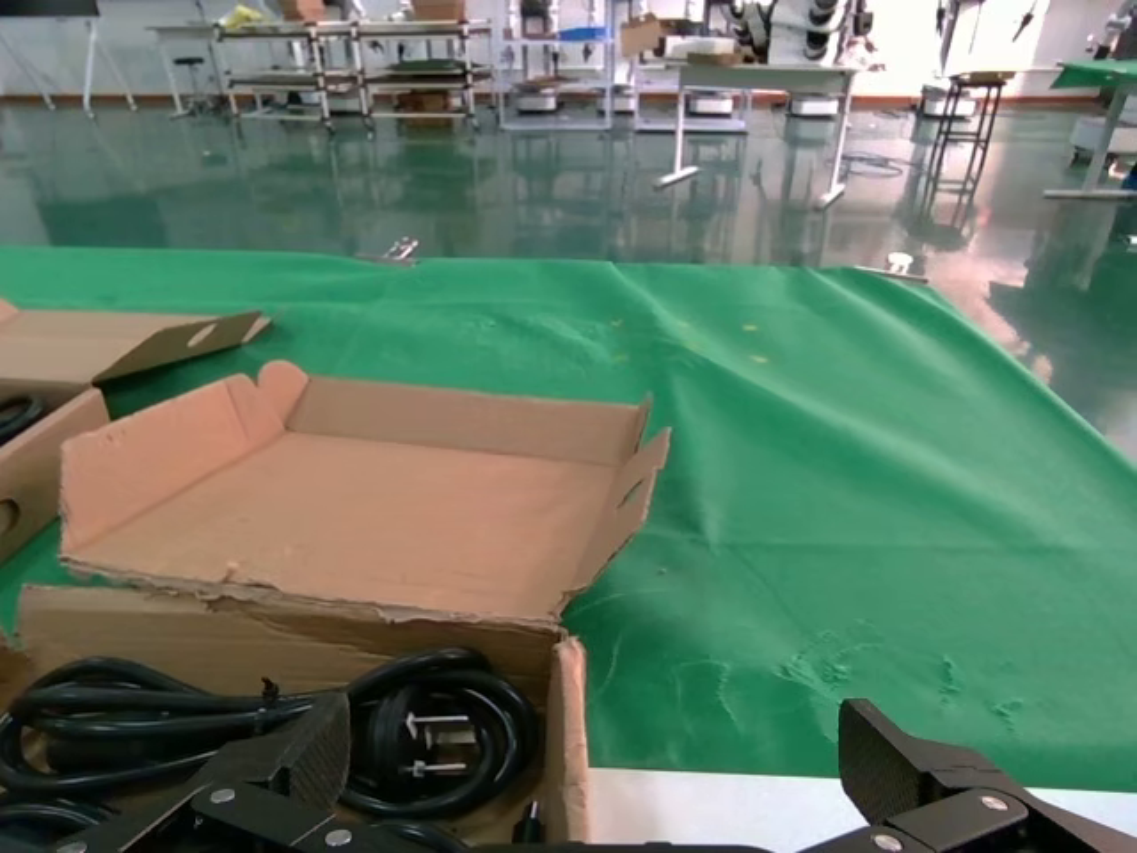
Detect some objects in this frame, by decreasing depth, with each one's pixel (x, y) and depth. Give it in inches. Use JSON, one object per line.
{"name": "white folding table", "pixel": [203, 32], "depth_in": 187.5}
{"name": "metal rack cart", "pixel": [528, 89], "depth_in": 171.8}
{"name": "metal rack cart", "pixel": [313, 39], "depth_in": 171.8}
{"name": "metal rack cart", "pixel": [462, 79], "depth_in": 171.3}
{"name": "wooden stool", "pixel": [992, 84], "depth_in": 136.8}
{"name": "small cardboard box", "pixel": [642, 34], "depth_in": 113.8}
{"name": "white folding table", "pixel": [819, 80], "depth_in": 97.9}
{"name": "small cardboard box", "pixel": [57, 358], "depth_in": 19.7}
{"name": "black power cable", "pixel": [18, 413], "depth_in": 15.4}
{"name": "open cardboard box", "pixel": [297, 528], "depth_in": 13.2}
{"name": "small cardboard box", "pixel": [217, 644], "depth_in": 11.0}
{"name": "black power cable", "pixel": [109, 727], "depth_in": 9.1}

